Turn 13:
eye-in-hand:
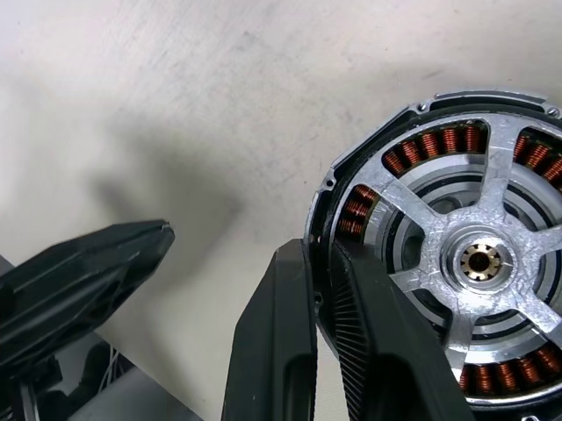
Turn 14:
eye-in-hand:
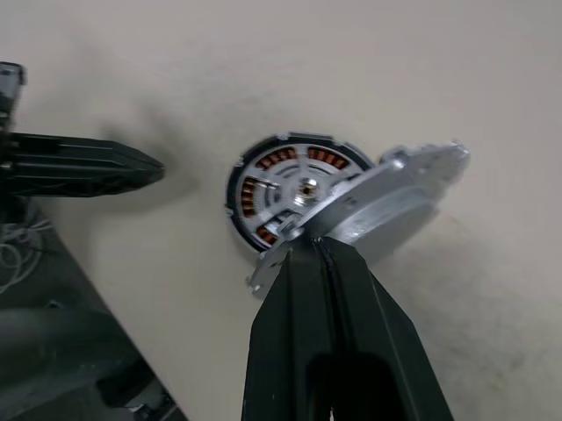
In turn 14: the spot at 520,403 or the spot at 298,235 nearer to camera spot at 298,235
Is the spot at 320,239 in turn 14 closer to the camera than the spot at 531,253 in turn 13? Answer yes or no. no
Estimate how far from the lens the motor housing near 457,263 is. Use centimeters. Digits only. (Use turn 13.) 8.2
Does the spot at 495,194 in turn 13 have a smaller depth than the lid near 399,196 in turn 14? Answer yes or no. yes
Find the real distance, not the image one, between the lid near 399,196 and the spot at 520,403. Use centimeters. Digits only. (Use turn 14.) 14.2
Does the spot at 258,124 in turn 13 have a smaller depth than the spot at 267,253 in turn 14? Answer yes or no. no
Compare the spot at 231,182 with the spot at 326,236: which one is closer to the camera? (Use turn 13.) spot at 326,236
